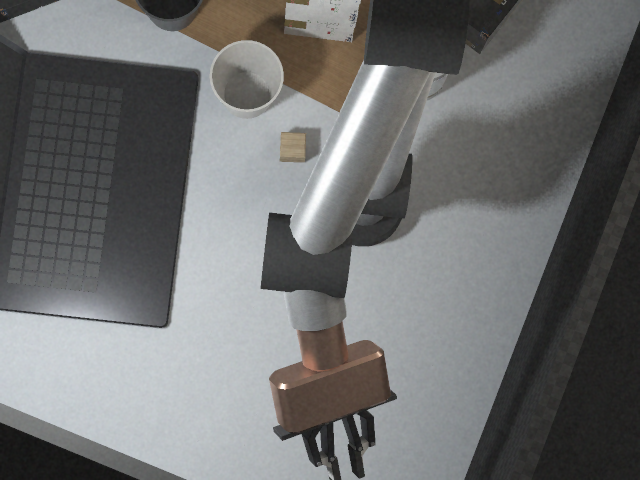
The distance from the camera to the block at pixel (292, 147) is 1.93 m.
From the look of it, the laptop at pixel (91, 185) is 1.93 m from the camera.
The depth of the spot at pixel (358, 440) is 1.61 m.
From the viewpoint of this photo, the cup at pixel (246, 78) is 1.97 m away.
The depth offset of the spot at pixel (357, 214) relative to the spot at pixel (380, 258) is -0.46 m.
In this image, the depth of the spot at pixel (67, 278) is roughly 1.91 m.
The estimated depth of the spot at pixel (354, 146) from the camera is 1.42 m.
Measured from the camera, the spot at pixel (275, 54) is 1.89 m away.
